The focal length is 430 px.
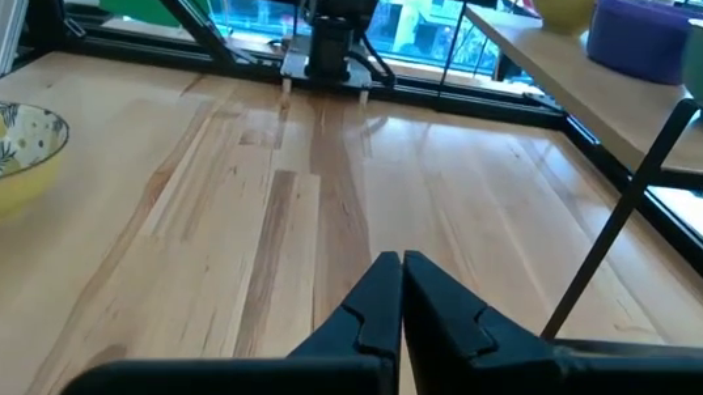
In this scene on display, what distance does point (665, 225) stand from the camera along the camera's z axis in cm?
43.5

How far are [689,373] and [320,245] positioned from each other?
1.018 feet

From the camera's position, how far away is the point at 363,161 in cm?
45.9

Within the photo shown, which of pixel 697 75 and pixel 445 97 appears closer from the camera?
pixel 697 75

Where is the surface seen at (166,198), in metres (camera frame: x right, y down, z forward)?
(-0.152, 0.001, 0.356)

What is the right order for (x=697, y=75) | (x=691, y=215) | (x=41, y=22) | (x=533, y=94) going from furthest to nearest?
(x=533, y=94) → (x=41, y=22) → (x=691, y=215) → (x=697, y=75)

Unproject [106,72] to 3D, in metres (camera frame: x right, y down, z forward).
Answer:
(-0.302, -0.154, 0.531)

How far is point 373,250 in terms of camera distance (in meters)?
0.344

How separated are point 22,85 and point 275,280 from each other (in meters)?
0.388

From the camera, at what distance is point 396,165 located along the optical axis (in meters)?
0.463

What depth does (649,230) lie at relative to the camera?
439mm

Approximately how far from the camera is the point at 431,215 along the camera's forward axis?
0.397 m

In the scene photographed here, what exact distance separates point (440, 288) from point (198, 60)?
1.886 ft

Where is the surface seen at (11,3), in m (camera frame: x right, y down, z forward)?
(-0.380, -0.217, 0.484)

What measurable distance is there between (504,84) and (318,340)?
73.5 cm

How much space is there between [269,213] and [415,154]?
0.203m

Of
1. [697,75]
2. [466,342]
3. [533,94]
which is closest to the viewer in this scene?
[466,342]

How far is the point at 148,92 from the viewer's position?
0.507 meters

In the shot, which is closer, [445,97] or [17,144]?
[17,144]

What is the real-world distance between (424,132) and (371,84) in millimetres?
113

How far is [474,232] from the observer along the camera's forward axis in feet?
1.268

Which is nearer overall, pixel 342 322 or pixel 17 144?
pixel 342 322

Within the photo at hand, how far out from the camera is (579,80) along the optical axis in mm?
323
